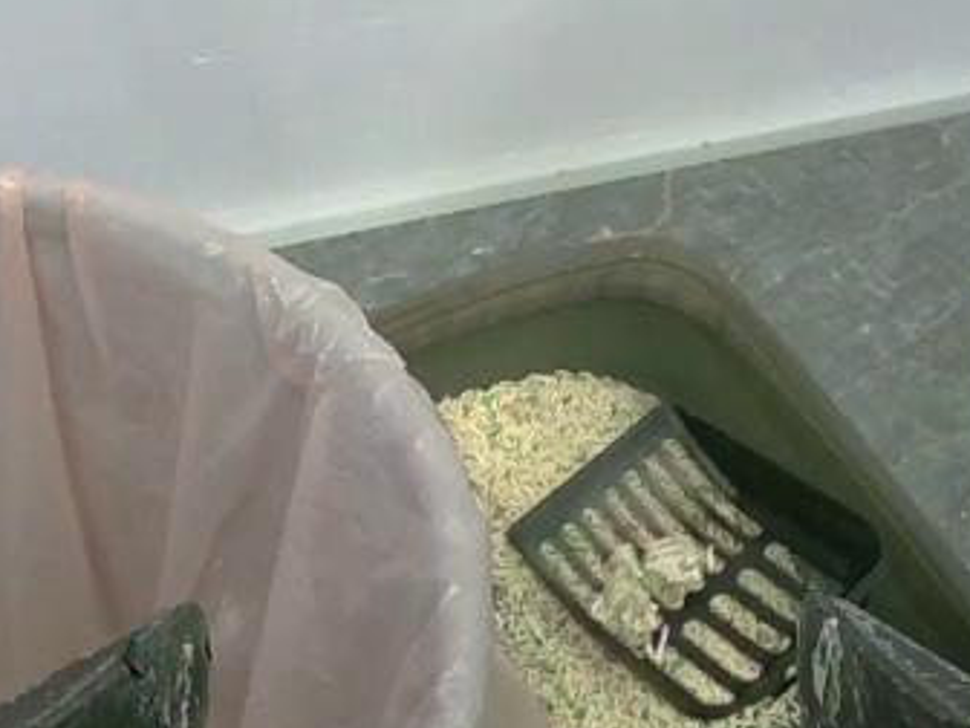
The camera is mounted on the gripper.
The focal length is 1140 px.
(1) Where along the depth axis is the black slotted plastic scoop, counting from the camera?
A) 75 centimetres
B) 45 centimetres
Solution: B)
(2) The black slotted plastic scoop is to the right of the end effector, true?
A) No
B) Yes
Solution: B)
